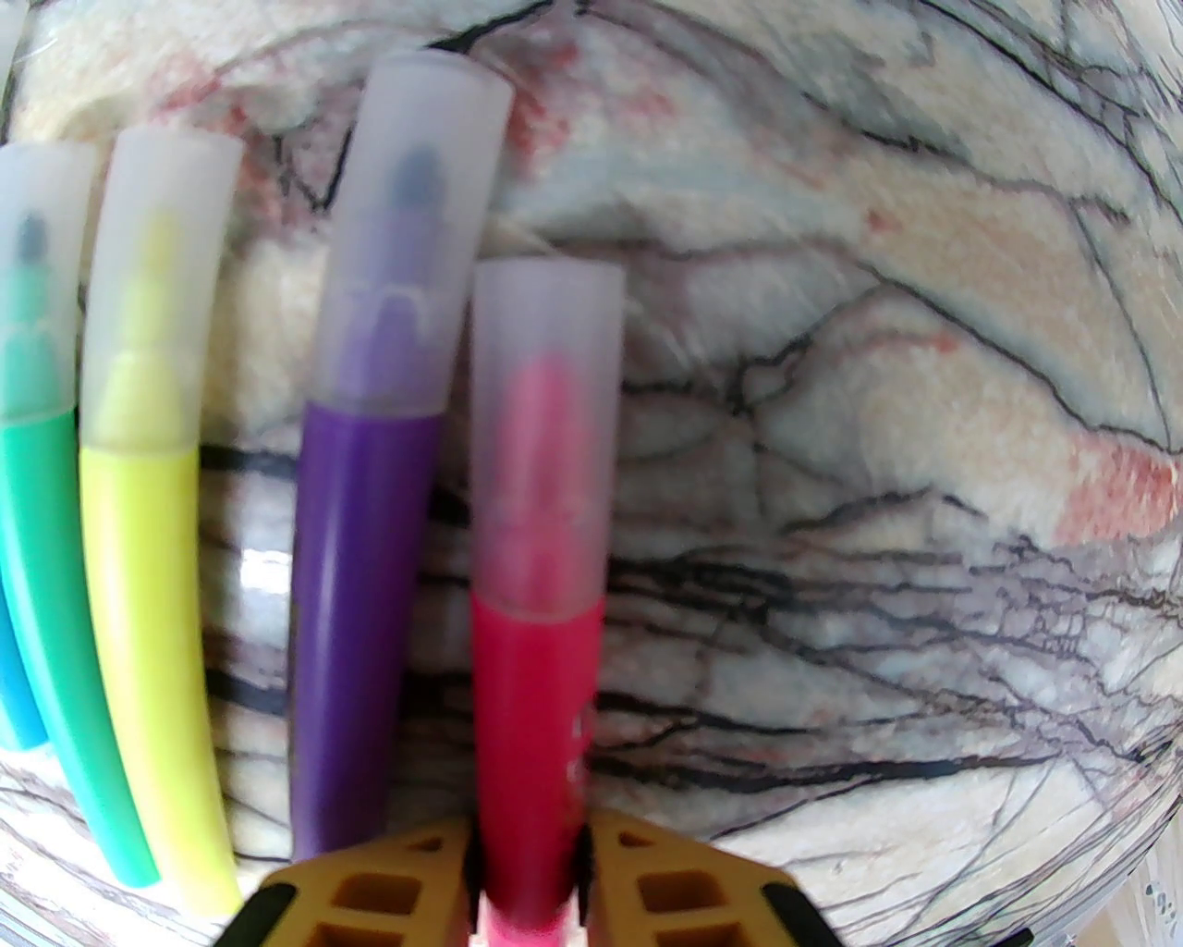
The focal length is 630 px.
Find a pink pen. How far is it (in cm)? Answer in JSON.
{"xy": [548, 320], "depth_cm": 5.9}
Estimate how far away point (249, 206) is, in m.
0.062
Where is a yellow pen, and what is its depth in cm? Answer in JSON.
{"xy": [170, 182], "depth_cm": 5.2}
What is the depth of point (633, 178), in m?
0.063
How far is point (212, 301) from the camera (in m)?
0.064
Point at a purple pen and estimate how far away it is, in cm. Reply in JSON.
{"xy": [412, 199], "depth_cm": 5.6}
